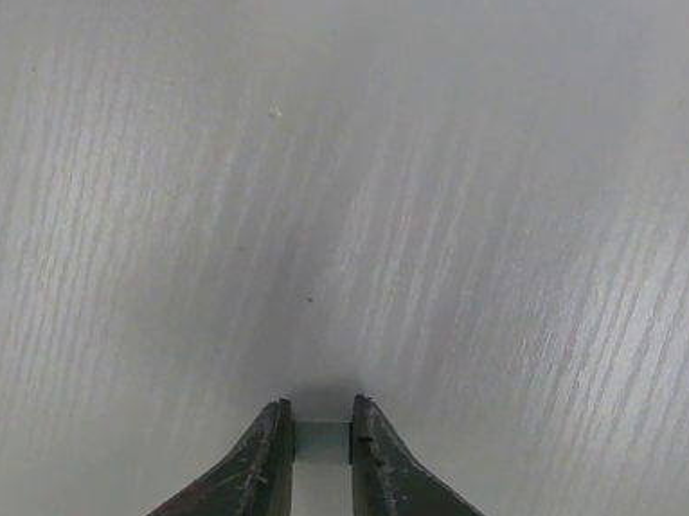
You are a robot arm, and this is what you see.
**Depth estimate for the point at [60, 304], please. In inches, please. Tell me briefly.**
Looks like 5.8 inches.

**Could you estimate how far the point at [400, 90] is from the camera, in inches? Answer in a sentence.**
Its depth is about 5.5 inches.

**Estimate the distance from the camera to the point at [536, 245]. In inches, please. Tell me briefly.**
5.5 inches or so.

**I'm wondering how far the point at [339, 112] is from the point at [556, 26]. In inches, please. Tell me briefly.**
About 1.7 inches, straight-line.

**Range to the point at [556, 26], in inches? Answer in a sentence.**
That's 5.4 inches.

